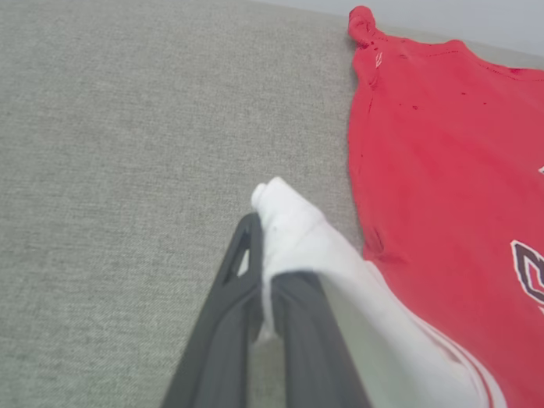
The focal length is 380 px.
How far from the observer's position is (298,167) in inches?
9.11

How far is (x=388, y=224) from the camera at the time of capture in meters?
0.214

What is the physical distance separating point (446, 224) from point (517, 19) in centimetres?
54.1

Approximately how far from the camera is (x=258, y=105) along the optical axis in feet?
0.859

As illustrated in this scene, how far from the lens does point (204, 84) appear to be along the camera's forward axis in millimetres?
268

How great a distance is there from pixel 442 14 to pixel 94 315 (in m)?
0.622

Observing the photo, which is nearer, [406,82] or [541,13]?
[406,82]

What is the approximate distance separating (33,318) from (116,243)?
0.151 ft

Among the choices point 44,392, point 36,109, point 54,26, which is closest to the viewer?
point 44,392

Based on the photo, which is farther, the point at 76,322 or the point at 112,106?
the point at 112,106

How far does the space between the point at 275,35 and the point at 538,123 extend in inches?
9.42

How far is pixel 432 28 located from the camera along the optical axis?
0.579 m

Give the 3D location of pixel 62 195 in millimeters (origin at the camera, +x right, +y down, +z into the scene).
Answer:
(-108, -5, 198)

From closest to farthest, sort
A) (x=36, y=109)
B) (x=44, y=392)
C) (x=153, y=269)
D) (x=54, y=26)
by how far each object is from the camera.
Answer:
(x=44, y=392)
(x=153, y=269)
(x=36, y=109)
(x=54, y=26)

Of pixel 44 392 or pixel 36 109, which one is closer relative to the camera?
pixel 44 392

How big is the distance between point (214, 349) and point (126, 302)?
0.122m

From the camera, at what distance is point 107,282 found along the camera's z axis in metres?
0.176

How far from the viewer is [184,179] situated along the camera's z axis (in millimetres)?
213

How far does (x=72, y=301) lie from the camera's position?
16.9cm

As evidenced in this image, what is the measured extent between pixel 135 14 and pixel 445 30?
1.573ft

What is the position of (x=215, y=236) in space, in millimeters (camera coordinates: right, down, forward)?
(-29, 17, 195)

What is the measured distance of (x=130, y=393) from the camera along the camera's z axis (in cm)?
15.4

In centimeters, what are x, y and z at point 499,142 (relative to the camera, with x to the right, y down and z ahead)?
(17.2, -4.7, 27.9)
